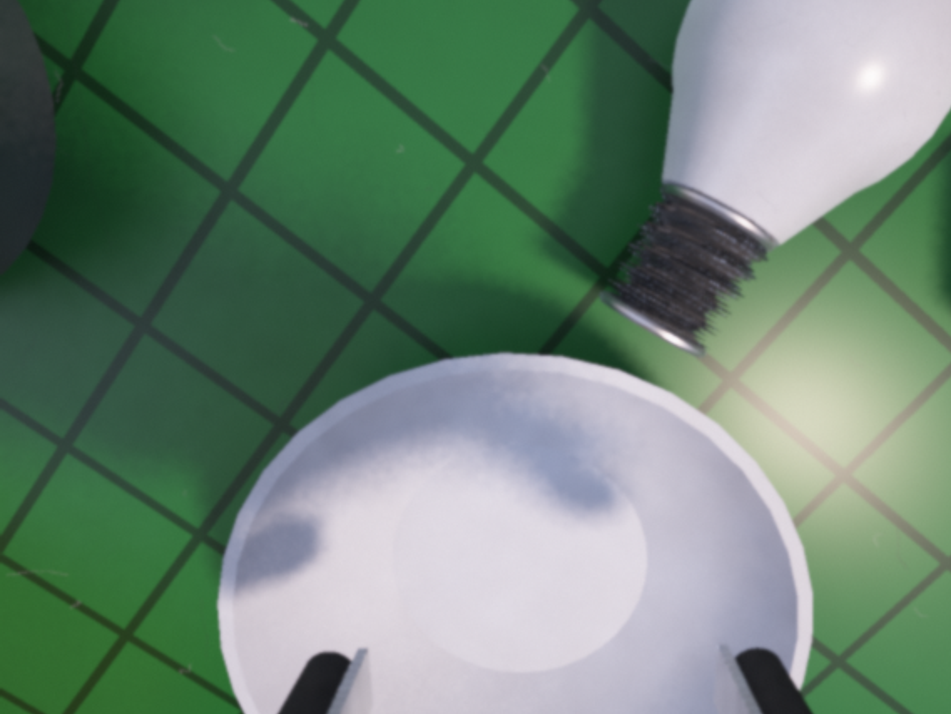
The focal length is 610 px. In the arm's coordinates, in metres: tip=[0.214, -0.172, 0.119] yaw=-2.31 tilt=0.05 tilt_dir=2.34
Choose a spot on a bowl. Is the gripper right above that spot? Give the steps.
Bowl: pixel (517, 579)
Where the gripper would land: (541, 548)
Offset right in the picture ≈ -0.007 m
Offset up in the picture ≈ -0.009 m
Picture right, in the arm's axes = (cos(yaw), sin(yaw)) = (cos(-2.31), sin(-2.31)) = (-0.674, -0.739)
Picture up, in the arm's axes = (-sin(yaw), cos(yaw)) = (0.739, -0.674)
Move = offset right × picture right + offset up × picture up = -0.007 × (-0.674, -0.739) + (-0.009) × (0.739, -0.674) = (-0.002, 0.011) m
Goal = tip + move = (0.214, -0.172) + (-0.002, 0.011) = (0.212, -0.161) m
Length of the move = √((-0.002)² + 0.011²) = 0.011 m
Lined up (within 0.02 m)? 0.011 < 0.02, so yes
